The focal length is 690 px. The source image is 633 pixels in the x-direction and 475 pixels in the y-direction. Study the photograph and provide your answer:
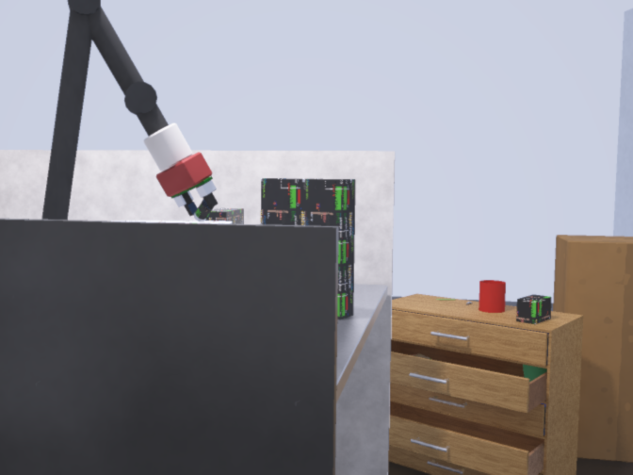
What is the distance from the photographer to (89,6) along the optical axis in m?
1.25

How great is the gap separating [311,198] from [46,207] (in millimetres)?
526

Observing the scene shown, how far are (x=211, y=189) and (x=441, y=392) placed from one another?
3.945ft

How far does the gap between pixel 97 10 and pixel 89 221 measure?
0.51 m

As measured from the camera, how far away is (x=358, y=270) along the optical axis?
194.7 cm

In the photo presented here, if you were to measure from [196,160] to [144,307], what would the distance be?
1.451 feet

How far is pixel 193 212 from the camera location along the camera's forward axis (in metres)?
1.39

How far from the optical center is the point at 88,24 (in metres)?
1.26

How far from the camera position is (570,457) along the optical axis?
233.9 centimetres

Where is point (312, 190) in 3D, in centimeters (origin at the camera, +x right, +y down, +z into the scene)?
(-0.9, -9.8, 146.4)

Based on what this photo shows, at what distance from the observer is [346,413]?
1.99 metres

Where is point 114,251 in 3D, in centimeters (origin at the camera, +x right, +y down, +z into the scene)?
(-27.9, 1.9, 95.2)

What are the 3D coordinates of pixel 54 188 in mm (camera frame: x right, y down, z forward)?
(-482, -91, 1266)

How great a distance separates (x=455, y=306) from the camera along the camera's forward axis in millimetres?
2481

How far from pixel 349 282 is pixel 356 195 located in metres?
0.50

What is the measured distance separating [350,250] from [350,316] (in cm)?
14.3

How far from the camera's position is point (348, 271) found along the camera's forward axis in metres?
1.47

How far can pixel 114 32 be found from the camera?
1284 millimetres
